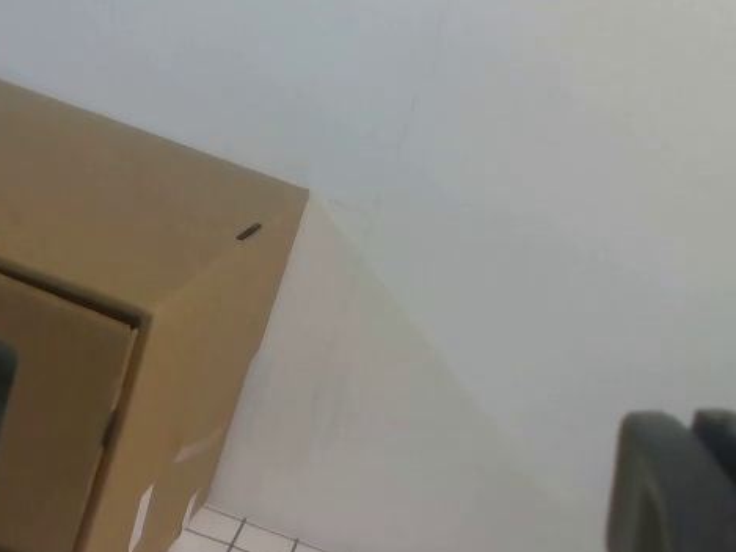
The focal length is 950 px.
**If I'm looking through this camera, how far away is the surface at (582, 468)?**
About 75.1cm

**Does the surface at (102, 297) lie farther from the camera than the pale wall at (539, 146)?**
Nope

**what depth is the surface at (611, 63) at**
About 67.5cm

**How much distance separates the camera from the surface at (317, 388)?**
About 76.8cm

